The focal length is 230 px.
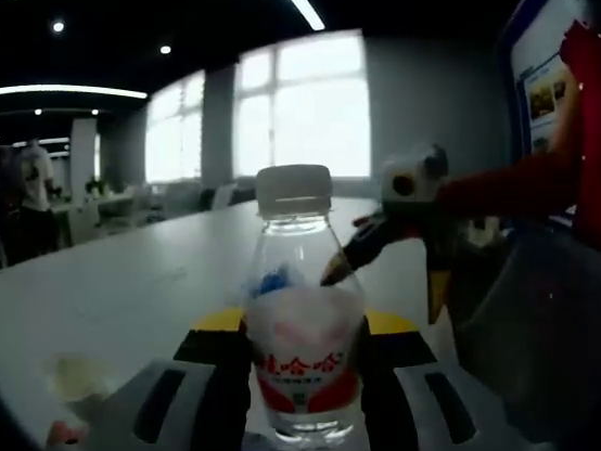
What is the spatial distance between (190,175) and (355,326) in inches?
147.30

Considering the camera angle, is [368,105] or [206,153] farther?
[206,153]

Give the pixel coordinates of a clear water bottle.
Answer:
(304, 334)

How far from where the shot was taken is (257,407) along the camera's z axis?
186mm

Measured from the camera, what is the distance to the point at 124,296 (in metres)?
0.365

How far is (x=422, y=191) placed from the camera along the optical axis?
0.732ft

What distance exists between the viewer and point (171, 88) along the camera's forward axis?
10.159ft

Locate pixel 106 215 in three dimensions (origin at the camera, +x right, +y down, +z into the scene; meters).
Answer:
(-2.707, -0.100, 2.369)

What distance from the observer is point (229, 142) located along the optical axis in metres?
2.823

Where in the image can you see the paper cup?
[76, 374]

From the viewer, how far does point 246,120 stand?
2694 mm

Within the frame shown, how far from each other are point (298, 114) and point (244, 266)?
229.5 centimetres

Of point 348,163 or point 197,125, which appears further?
point 197,125

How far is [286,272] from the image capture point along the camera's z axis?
8.4 centimetres

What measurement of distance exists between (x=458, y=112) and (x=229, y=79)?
113.27 inches

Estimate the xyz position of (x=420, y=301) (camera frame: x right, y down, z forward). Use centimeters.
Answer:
(22.5, 14.7, 37.6)

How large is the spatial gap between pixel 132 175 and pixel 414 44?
538.6 cm

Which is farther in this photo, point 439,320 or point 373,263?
point 373,263

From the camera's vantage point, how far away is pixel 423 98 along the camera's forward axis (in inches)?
70.68
